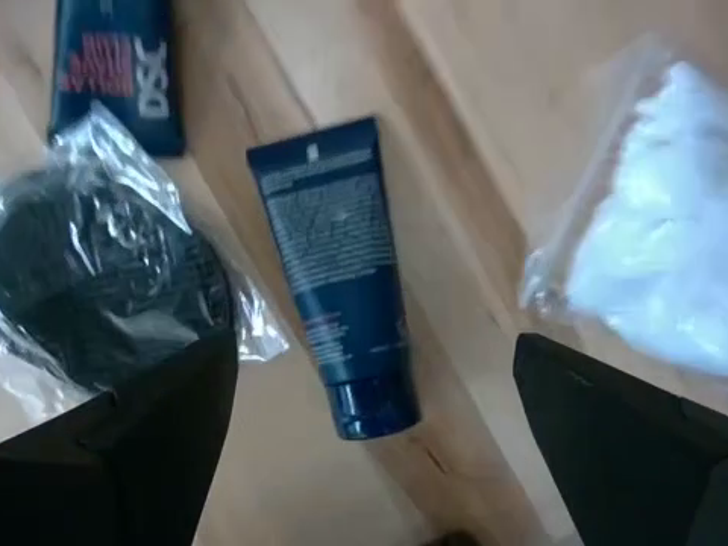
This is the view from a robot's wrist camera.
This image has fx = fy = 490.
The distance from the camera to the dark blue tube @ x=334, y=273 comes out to 15.4 cm.
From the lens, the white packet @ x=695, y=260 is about 15.9 cm away.
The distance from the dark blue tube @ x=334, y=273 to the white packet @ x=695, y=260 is 11.3 cm.
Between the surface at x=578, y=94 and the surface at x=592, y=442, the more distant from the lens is the surface at x=578, y=94.
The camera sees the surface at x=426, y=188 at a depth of 17.2 cm.
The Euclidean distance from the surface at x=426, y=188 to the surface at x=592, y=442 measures 10.7 cm.
